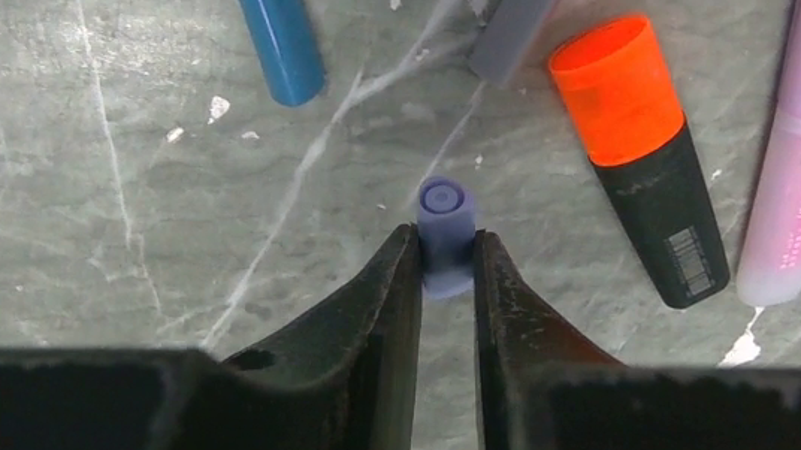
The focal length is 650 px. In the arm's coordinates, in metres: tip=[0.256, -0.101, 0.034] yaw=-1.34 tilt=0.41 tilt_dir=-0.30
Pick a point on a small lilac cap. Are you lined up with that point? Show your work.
Small lilac cap: at (444, 207)
Spot straight below the gripper: (431, 170)
Gap right in the image ≈ -0.003 m
Gap up in the image ≈ 0.015 m, after correcting for the viewing angle (in raw pixels, the point is below the landing spot)
Image right, in the arm's axes = (cos(yaw), sin(yaw)) = (cos(-1.34), sin(-1.34)) = (0.229, -0.973)
Image up, in the arm's axes = (-sin(yaw), cos(yaw)) = (0.973, 0.229)
Move = gap right × image right + gap up × image up = -0.003 × (0.229, -0.973) + 0.015 × (0.973, 0.229) = (0.014, 0.006) m
New position = tip + move = (0.256, -0.101) + (0.014, 0.006) = (0.270, -0.095) m
Distance to move = √(0.014² + 0.006²) = 0.015 m
Lined up (within 0.02 m)? 0.015 < 0.02, so yes
